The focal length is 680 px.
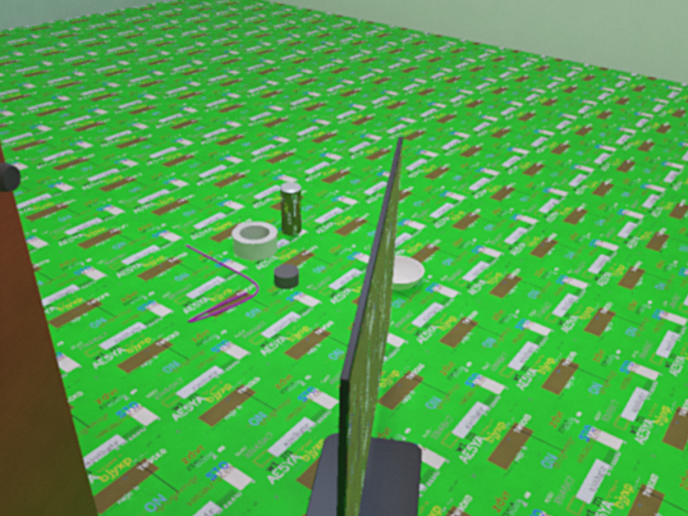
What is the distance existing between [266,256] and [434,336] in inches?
19.17

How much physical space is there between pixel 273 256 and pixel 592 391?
0.811 m

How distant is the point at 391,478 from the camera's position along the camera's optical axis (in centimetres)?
109.1

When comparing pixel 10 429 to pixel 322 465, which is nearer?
pixel 10 429

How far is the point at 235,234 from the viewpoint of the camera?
1.682 metres

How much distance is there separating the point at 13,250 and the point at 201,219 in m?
1.152

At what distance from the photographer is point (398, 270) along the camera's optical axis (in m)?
1.623

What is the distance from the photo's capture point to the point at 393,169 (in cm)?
96.0

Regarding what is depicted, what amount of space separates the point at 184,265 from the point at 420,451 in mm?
783

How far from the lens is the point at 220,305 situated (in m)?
1.502

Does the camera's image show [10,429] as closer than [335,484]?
Yes

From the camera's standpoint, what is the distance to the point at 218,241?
1749mm

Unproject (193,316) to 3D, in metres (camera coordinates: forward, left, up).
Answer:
(1.461, 0.322, -0.126)

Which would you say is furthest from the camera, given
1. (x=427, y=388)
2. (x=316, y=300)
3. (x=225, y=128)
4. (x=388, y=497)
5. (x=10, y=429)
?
(x=225, y=128)

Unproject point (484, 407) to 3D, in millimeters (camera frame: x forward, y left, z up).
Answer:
(1246, -260, -278)

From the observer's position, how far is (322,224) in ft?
6.025

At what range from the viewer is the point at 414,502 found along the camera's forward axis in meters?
1.051
